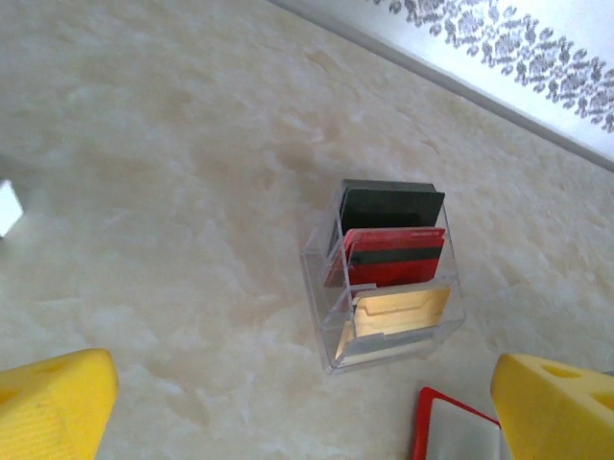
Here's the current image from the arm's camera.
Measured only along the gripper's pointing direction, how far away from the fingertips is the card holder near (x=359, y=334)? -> 13.4 centimetres
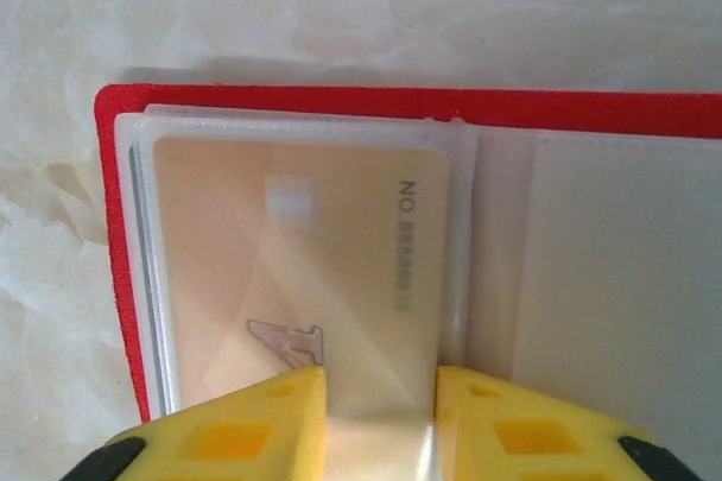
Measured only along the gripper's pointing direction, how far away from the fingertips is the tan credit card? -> 0.6 centimetres
